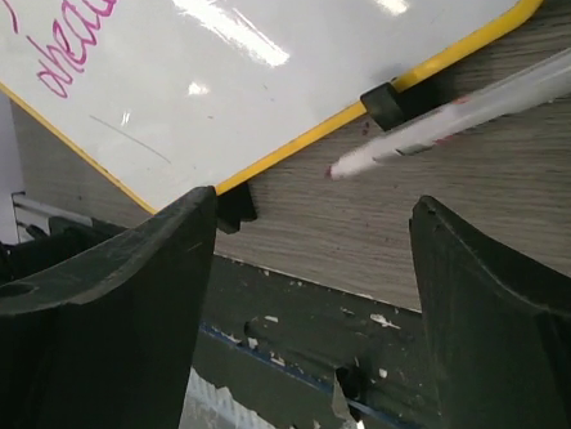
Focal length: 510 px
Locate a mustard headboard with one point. not in this picture
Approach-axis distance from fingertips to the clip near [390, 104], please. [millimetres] 43 mm
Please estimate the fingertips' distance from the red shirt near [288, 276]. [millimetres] no red shirt visible
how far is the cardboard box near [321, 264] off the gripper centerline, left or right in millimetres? cardboard box not found
